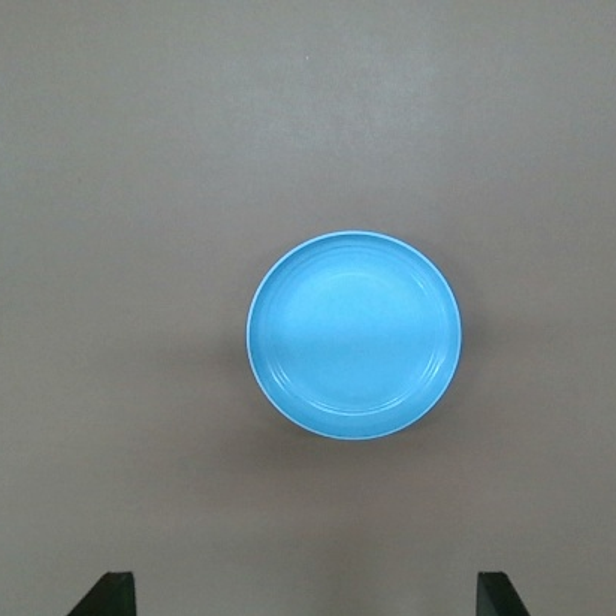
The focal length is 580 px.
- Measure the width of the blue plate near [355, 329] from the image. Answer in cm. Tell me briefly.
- 19 centimeters or so.
